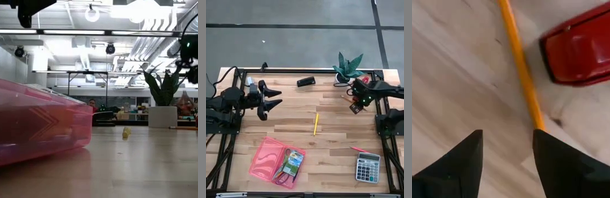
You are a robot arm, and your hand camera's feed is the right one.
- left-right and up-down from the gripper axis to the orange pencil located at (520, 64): 0.011 meters right, then 0.034 meters up
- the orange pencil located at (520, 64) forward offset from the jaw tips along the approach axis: 0.047 meters
